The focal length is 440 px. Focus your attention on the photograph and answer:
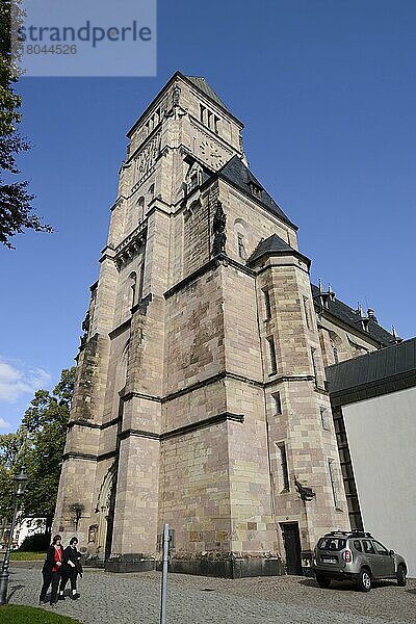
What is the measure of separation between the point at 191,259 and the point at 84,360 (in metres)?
8.56

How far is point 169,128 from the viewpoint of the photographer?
105 feet

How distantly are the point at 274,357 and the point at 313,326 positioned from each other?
2608 millimetres

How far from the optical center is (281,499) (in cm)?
1564

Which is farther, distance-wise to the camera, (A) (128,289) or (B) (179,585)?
(A) (128,289)

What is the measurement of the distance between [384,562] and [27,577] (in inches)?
440

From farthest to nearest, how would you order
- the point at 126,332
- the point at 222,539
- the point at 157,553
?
the point at 126,332
the point at 157,553
the point at 222,539

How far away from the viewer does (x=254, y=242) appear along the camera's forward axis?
76.6ft

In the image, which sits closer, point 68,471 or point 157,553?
point 157,553

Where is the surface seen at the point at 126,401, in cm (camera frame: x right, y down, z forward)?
(-365, 402, 1953)

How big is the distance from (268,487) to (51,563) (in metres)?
8.42

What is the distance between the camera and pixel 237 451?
15766 millimetres

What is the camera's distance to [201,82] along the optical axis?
1583 inches

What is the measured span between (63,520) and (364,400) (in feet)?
47.5

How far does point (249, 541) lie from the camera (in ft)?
48.0

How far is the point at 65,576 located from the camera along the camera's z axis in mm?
10500

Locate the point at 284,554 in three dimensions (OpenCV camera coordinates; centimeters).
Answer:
(263, 836, 1505)

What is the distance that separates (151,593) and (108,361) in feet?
53.3

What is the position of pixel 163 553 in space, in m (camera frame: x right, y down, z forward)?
(-0.63, 3.43, 6.20)

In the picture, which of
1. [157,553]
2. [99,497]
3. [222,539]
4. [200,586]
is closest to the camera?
[200,586]

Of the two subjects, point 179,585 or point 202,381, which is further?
point 202,381

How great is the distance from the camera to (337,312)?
31.8 meters

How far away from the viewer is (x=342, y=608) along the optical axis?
8.70 m
